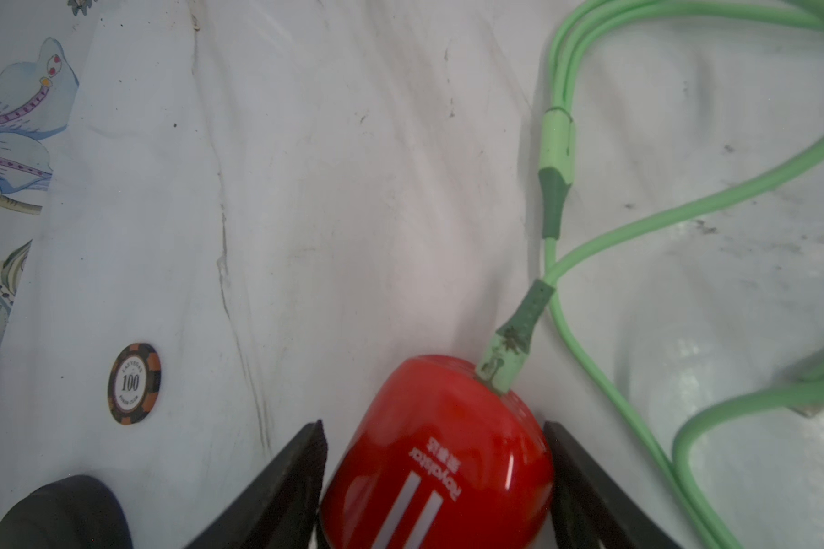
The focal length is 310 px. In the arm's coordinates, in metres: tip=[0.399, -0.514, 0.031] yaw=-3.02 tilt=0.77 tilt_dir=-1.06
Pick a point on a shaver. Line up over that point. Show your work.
Shaver: pixel (441, 466)
Going straight down, the gripper lands at: (434, 441)
Offset right in the image ≈ 0.010 m
Offset up in the image ≈ 0.001 m
Image right, in the arm's axes = (cos(yaw), sin(yaw)) = (cos(-3.02), sin(-3.02)) = (-0.993, -0.121)
Image up, in the arm's axes = (-sin(yaw), cos(yaw)) = (0.121, -0.993)
Move = offset right * image right + offset up * image up = 0.010 * (-0.993, -0.121) + 0.001 * (0.121, -0.993) = (-0.010, -0.002) m
Target = tip + move = (0.399, -0.514) + (-0.010, -0.002) = (0.389, -0.516) m
Distance to move = sqrt((-0.010)^2 + (-0.002)^2) = 0.010 m
Lined up to begin with (within 0.02 m)? 0.010 < 0.02, so yes
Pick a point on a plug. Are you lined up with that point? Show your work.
Plug: pixel (510, 347)
Going straight down, the gripper lands at: (434, 441)
Offset right in the image ≈ 0.026 m
Offset up in the image ≈ 0.026 m
Image right, in the arm's axes = (cos(yaw), sin(yaw)) = (cos(-3.02), sin(-3.02)) = (-0.993, -0.121)
Image up, in the arm's axes = (-sin(yaw), cos(yaw)) = (0.121, -0.993)
Move = offset right * image right + offset up * image up = 0.026 * (-0.993, -0.121) + 0.026 * (0.121, -0.993) = (-0.023, -0.029) m
Target = tip + move = (0.399, -0.514) + (-0.023, -0.029) = (0.376, -0.543) m
Distance to move = sqrt((-0.023)^2 + (-0.029)^2) = 0.037 m
Lined up (within 0.02 m)? 0.037 >= 0.02, so no
